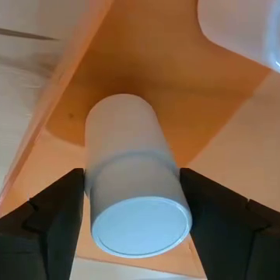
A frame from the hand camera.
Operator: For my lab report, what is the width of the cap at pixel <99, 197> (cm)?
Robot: 3.3
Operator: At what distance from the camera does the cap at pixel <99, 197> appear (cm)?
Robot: 8.6
